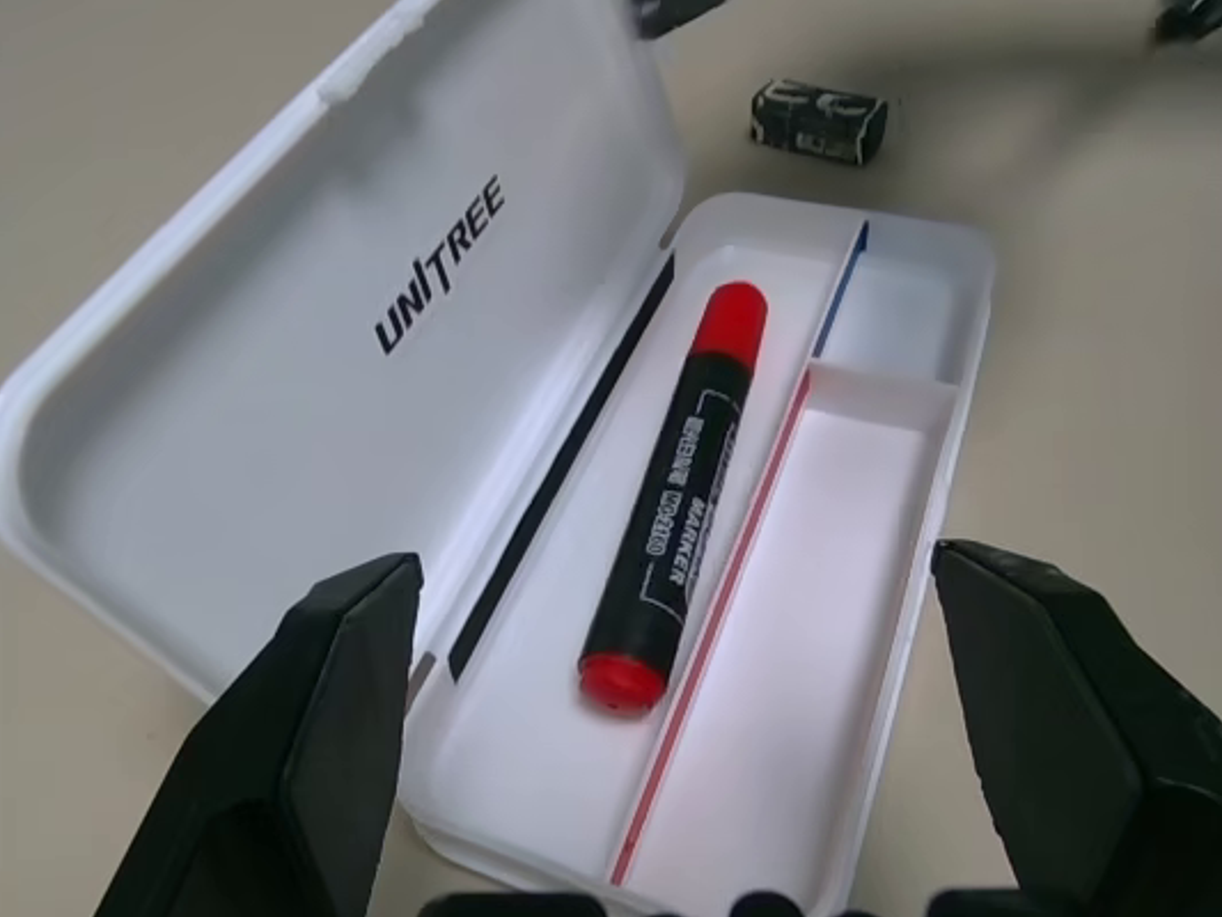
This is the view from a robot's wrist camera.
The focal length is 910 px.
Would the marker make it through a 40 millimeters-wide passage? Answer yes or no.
Yes.

